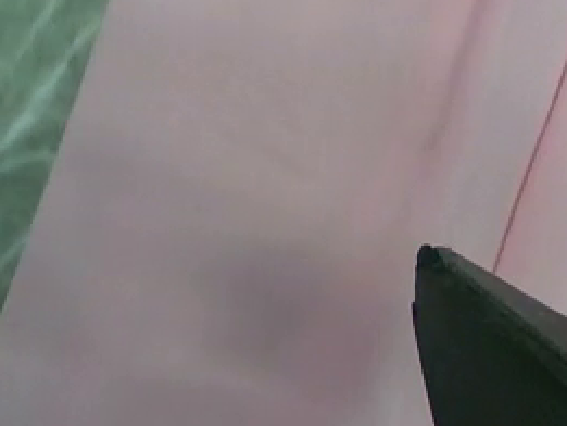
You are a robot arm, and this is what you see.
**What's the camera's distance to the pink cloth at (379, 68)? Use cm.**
26.3 cm.

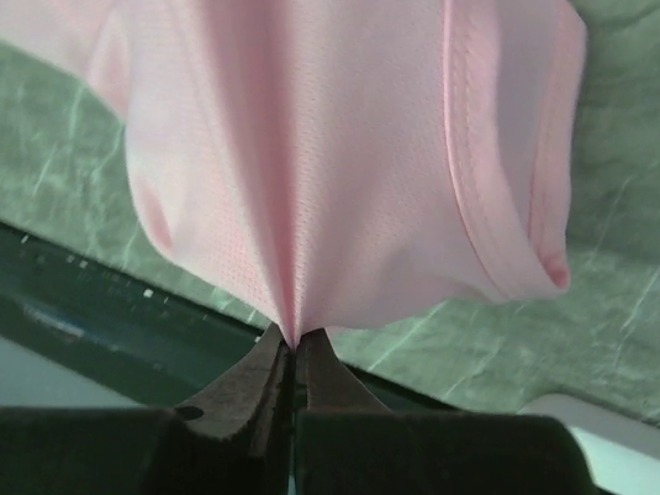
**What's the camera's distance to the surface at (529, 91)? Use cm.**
16.0 cm.

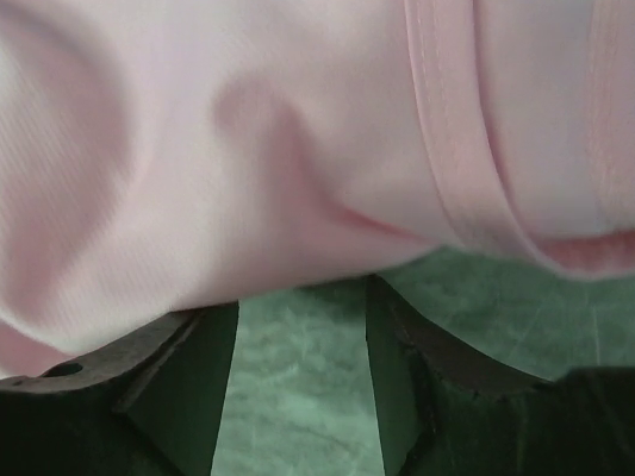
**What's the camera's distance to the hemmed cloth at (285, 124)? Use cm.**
11.4 cm.

